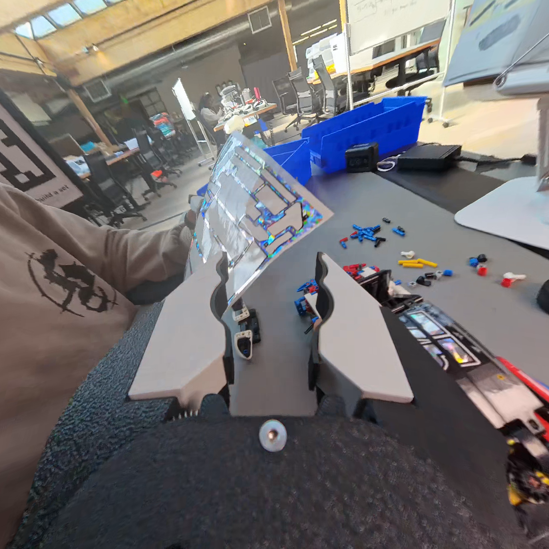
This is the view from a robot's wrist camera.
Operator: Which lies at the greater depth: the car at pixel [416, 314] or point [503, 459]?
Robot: The car at pixel [416, 314]
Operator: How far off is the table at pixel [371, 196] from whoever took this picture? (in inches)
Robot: 19.3 in
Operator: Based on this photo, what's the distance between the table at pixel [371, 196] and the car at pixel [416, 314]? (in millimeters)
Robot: 379 mm
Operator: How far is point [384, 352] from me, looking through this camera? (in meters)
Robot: 0.072 m
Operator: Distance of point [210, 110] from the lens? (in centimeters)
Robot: 371.2 cm
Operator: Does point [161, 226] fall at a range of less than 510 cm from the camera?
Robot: Yes
